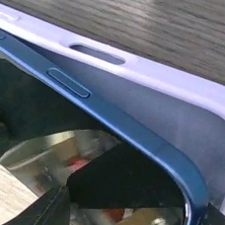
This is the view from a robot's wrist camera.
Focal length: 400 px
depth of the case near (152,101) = 12.0 cm
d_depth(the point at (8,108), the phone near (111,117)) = 3.1 cm
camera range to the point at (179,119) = 11.8 cm
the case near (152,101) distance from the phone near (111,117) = 1.3 cm
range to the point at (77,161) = 13.7 cm
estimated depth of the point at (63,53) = 12.9 cm
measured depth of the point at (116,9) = 12.6 cm
